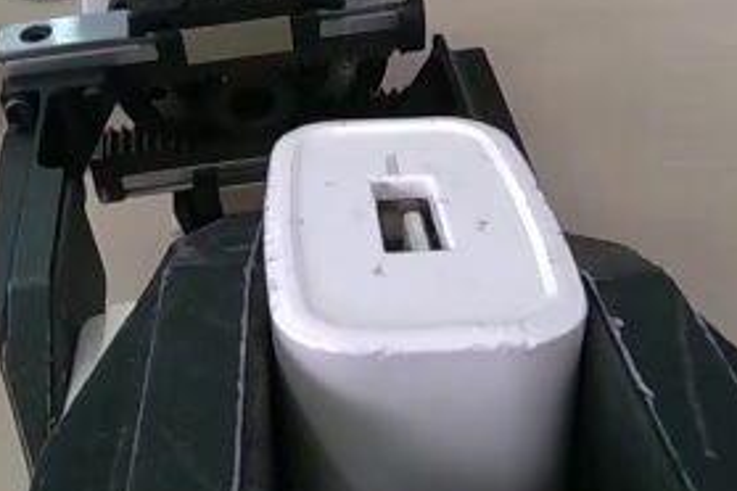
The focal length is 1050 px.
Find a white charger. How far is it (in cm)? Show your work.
Position in the image: (416, 312)
Opposite edges: (286, 432), (569, 432)
Apparent size = 569 - 286 = 283 px
Real size ~ 2.0 cm
Distance = focal length * real size / apparent size = 1050 * 2.0 / 283 = 7.4 cm
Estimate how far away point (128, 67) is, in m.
0.178
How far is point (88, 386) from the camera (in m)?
0.067
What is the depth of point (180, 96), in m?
0.186
